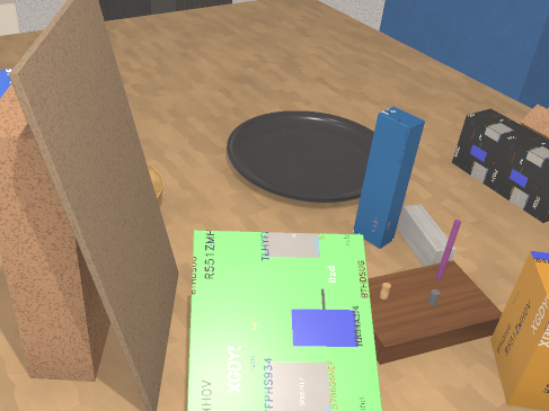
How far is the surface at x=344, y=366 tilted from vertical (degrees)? 65
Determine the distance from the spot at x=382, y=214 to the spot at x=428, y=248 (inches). 2.0
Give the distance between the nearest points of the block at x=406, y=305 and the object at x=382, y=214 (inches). 2.0
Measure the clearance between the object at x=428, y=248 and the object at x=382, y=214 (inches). 0.4
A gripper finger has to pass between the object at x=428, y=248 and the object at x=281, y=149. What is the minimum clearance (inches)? 1.7
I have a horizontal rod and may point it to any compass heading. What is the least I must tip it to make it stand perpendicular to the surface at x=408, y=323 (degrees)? 90
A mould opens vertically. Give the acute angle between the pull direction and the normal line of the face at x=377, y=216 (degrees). 90
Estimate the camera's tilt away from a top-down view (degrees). 54
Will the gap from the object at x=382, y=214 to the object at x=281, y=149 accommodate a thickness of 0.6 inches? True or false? true
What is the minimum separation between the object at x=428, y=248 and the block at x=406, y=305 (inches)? 0.2
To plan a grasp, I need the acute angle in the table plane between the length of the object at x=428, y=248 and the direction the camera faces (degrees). 19
